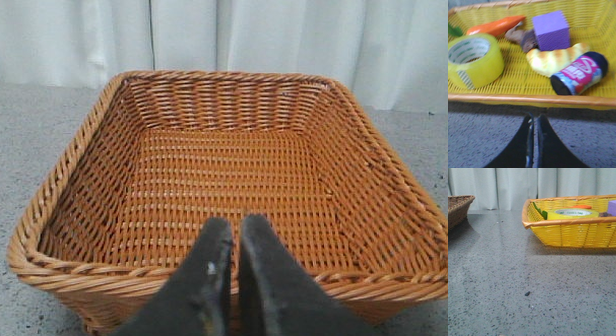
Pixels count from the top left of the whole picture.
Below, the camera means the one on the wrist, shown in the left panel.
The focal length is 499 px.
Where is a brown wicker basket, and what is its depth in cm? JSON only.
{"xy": [92, 144], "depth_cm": 38.2}
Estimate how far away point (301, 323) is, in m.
0.068
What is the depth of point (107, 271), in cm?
23.7
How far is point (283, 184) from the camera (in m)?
0.434
